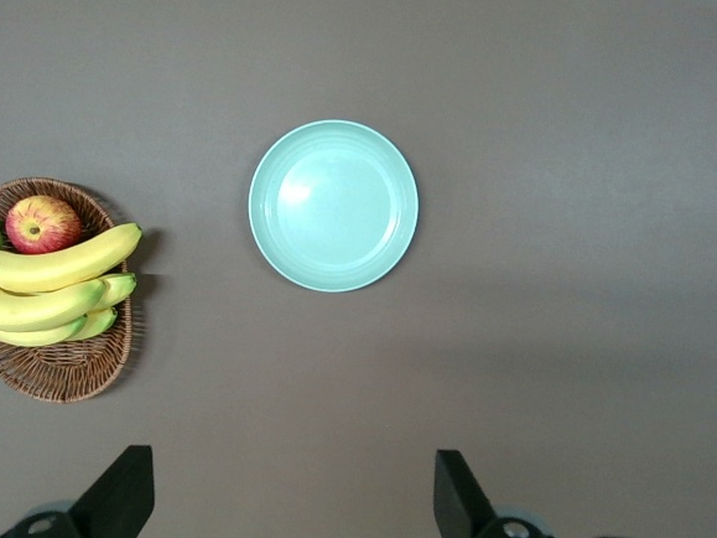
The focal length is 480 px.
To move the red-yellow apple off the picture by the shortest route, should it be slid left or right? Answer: left
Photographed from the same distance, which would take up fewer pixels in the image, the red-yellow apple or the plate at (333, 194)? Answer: the red-yellow apple
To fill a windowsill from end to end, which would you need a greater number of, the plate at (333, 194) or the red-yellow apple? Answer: the red-yellow apple
